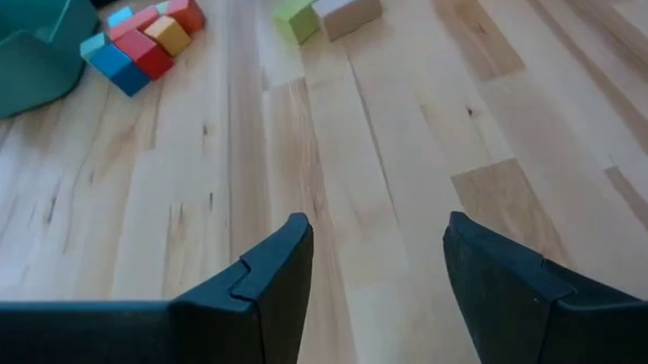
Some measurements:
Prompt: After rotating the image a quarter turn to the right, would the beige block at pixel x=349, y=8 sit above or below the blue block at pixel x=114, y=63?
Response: below

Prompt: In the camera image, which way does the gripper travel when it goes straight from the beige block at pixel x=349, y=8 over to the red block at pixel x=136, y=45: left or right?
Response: left

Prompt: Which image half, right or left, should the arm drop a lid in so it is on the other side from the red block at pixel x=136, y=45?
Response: right

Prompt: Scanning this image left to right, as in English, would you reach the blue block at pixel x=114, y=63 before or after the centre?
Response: before

